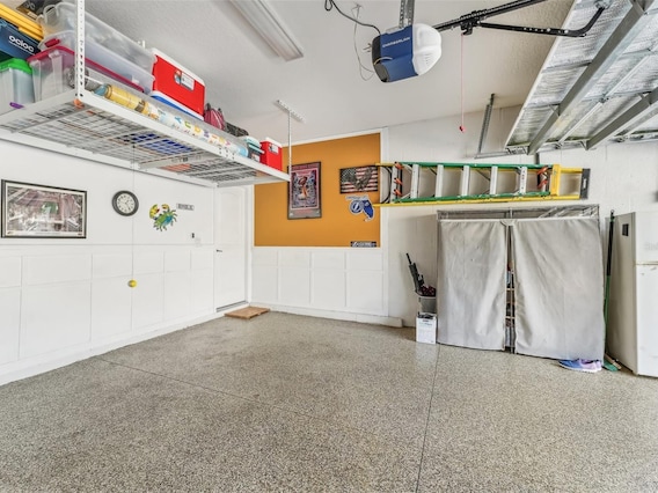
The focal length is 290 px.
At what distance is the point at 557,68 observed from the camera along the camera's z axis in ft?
7.95

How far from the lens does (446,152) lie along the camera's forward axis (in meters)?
4.41

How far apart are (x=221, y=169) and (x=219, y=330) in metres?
2.35

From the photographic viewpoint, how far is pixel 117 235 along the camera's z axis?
345cm

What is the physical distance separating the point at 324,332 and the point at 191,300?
7.08 ft

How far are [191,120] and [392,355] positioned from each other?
3.20 m

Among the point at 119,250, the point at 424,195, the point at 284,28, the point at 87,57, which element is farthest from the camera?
the point at 424,195

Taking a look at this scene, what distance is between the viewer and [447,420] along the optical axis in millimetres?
2212

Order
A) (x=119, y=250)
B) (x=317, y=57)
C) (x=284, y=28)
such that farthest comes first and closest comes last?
(x=119, y=250) > (x=317, y=57) > (x=284, y=28)

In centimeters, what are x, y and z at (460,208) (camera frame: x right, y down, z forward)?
(186, -54, 427)

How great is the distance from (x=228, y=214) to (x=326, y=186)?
1892 mm

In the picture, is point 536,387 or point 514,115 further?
point 514,115

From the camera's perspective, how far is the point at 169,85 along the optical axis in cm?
234

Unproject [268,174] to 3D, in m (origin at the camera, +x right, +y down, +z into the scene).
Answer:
(-0.76, -0.90, 3.59)

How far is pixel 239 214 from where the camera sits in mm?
5663

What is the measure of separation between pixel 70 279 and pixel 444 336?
14.5 ft

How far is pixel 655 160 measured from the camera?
361 centimetres

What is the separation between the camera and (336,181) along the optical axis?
511 centimetres

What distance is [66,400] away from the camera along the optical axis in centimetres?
230

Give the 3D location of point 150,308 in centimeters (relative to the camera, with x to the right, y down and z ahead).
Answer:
(-245, 84, 387)

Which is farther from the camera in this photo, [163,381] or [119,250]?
[119,250]

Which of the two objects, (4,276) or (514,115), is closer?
(4,276)

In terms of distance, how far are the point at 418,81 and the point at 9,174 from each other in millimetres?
4181
